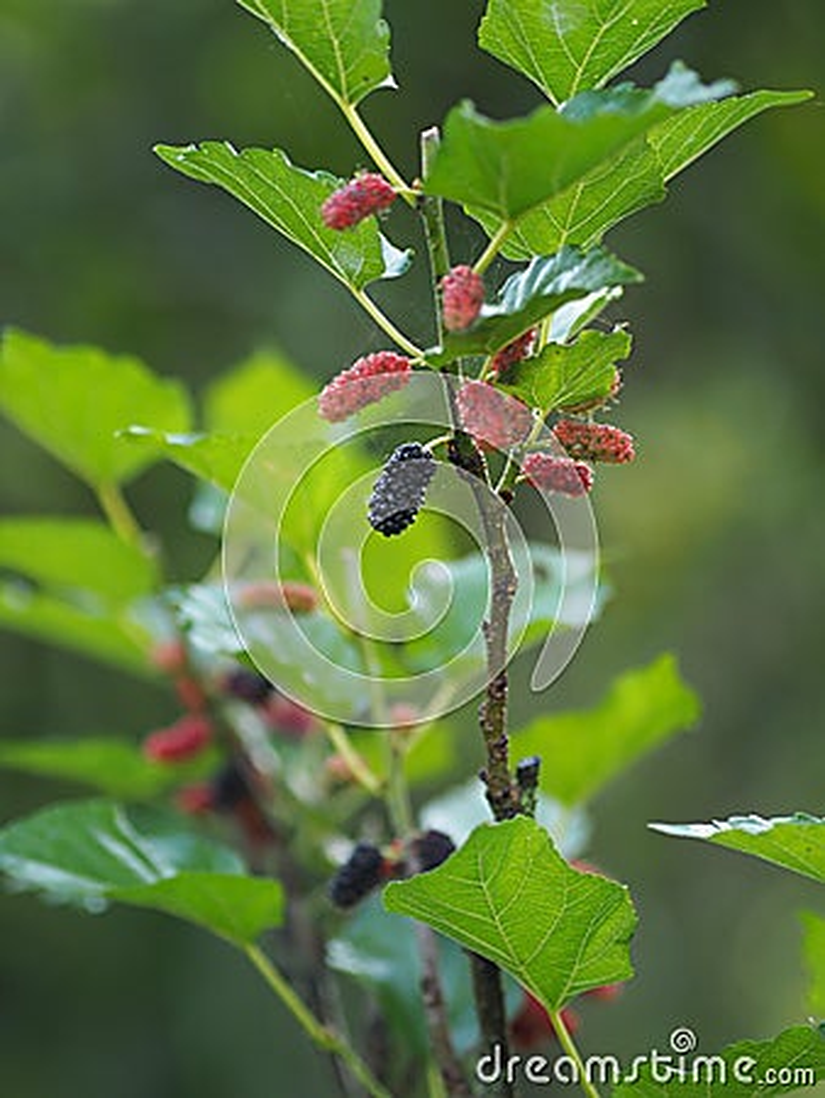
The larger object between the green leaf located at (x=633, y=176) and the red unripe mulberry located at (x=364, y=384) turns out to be the green leaf.
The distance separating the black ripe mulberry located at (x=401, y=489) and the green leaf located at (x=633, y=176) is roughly nine centimetres.
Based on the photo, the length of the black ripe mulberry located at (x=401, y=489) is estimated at two centimetres.
